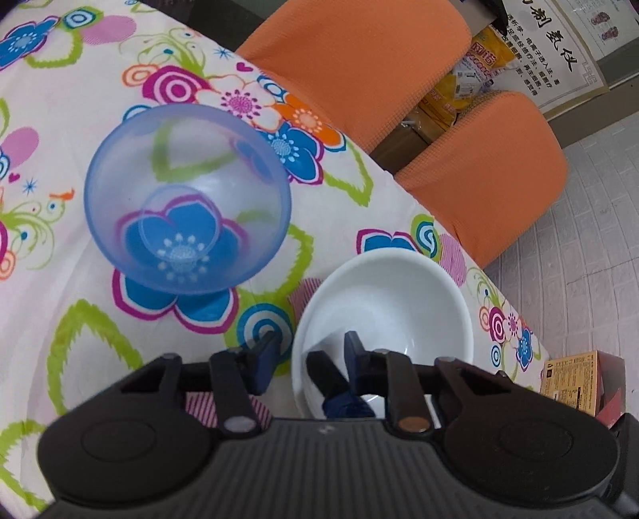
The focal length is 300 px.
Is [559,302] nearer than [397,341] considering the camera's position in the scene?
No

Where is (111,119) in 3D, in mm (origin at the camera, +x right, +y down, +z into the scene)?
(-143, -95, 138)

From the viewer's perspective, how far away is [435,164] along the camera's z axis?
64.1cm

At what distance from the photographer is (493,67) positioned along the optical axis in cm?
71.2

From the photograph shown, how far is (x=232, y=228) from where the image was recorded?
0.171 m

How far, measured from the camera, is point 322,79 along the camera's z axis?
0.553m

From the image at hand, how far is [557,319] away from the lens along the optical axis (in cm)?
61.2

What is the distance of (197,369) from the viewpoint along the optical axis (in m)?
0.092

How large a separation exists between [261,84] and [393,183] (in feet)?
0.508

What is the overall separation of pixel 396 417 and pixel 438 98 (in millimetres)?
1015

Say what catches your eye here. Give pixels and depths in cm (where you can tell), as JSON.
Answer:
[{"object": "flowery tablecloth", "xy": [51, 280]}, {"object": "see-through blue bowl", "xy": [187, 199]}, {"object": "white bowl", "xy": [385, 315], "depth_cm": 18.8}, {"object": "small cardboard box", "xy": [579, 383]}]

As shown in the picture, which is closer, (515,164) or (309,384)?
(309,384)

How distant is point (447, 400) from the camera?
7.9 centimetres

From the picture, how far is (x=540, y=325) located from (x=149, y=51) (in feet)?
3.056

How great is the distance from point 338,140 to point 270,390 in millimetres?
208

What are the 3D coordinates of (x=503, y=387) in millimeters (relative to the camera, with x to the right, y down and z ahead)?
(52, 36, 73)

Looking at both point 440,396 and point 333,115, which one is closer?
point 440,396

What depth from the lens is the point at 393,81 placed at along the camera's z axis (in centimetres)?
51.4
